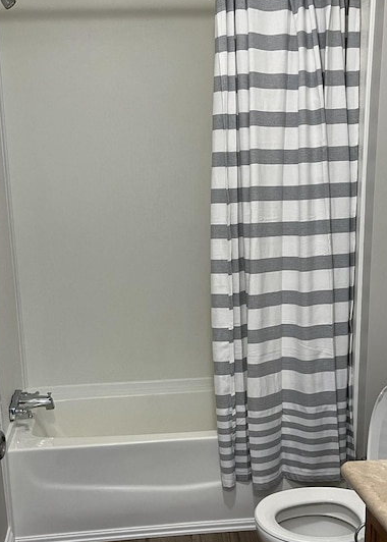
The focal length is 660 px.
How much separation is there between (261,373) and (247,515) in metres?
0.68

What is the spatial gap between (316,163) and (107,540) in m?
1.74

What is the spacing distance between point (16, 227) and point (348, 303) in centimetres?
161

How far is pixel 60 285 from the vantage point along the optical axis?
3241mm

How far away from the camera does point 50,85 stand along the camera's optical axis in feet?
10.2

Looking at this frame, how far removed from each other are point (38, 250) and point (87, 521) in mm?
1306

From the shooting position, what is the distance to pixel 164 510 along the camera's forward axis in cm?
271

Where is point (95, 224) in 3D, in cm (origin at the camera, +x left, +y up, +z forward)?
(48, 22, 324)

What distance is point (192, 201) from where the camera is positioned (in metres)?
3.28

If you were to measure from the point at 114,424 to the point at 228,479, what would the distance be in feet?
2.75

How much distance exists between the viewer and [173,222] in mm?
3285

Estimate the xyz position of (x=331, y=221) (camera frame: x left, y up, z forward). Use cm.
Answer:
(-52, 18, 252)

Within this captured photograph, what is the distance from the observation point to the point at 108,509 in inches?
105

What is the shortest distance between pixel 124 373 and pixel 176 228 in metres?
0.79

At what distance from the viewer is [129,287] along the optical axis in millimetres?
3304

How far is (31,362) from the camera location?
3265 millimetres

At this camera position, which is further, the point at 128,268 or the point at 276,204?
the point at 128,268

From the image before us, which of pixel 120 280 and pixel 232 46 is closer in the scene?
pixel 232 46

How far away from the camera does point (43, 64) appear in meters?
3.10

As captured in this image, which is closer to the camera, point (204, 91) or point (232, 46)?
point (232, 46)

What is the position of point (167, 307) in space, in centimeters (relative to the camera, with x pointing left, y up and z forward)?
(13, -19, 335)
